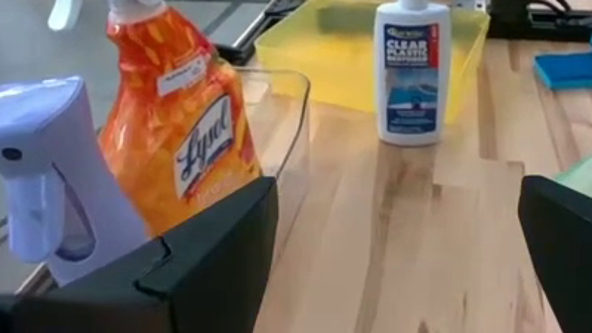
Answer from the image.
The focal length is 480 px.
Suppose an object were set at the exact midpoint of the small white bottle at (410, 25) and the orange spray bottle at (178, 148). Would it show up left of the small white bottle at (410, 25) in the image? Answer: yes
Picture this frame reflected across its horizontal center line. On which side of the orange spray bottle at (178, 148), left or right, does the small white bottle at (410, 25) land? Answer: right
With pixel rows counted downward from the top edge, which has the larger row number, the orange spray bottle at (178, 148) or the small white bottle at (410, 25)? Answer: the orange spray bottle
Measuring in pixels up from the bottom edge of the photo, is the orange spray bottle at (178, 148) at a lesser height than the small white bottle at (410, 25)? Answer: yes
